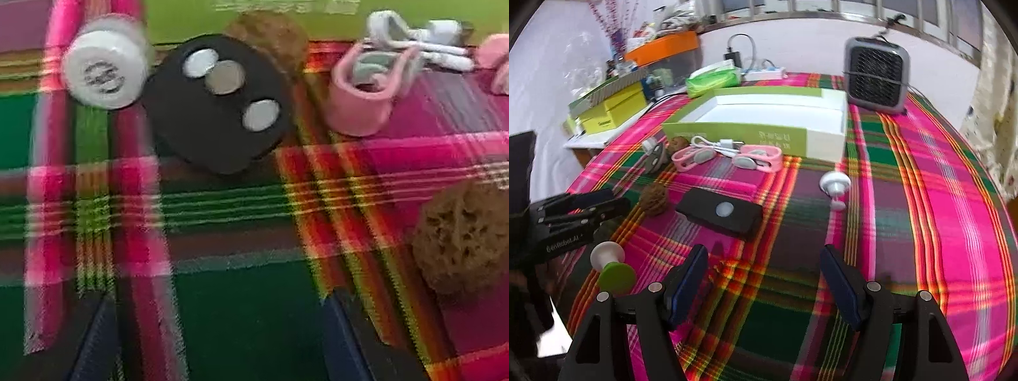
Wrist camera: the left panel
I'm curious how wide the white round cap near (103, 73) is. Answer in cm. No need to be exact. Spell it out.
three centimetres
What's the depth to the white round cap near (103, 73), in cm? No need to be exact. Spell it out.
seventeen centimetres
